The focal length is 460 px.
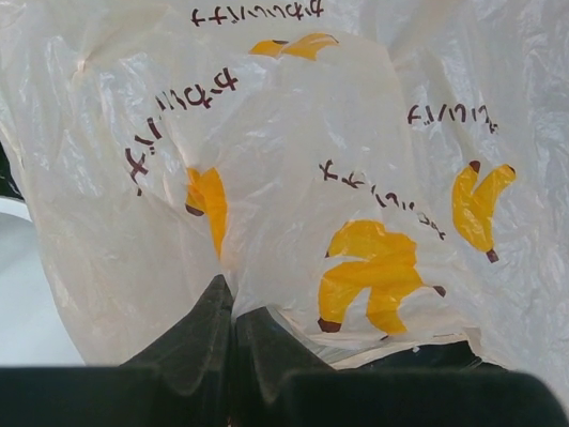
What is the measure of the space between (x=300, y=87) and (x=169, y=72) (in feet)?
0.15

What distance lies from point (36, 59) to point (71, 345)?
25.4 cm

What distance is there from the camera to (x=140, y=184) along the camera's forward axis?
5.99 inches

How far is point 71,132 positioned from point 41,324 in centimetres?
24.1

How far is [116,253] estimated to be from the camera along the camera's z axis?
6.17 inches

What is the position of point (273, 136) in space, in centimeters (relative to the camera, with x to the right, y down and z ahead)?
(-0.4, -2.5, 15.3)

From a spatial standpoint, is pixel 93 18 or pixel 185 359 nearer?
pixel 185 359

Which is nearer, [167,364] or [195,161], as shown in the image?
[167,364]

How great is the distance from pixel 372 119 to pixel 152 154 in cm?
7.7

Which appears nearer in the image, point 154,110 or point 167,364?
point 167,364

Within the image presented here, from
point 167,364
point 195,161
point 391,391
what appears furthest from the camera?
point 195,161

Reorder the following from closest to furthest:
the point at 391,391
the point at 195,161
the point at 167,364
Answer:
the point at 391,391, the point at 167,364, the point at 195,161

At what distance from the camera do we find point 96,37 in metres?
0.16

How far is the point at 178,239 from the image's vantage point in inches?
6.00

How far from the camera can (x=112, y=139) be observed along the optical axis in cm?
15.4

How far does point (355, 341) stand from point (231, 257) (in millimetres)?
50

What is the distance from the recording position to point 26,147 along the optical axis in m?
0.16

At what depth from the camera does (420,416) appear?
0.03 metres

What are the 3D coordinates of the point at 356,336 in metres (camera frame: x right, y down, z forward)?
(0.023, 0.040, 0.150)

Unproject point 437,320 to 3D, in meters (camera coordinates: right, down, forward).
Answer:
(0.051, 0.036, 0.160)

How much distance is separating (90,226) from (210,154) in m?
0.05

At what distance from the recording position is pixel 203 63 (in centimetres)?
15.7

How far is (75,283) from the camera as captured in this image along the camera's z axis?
159 mm
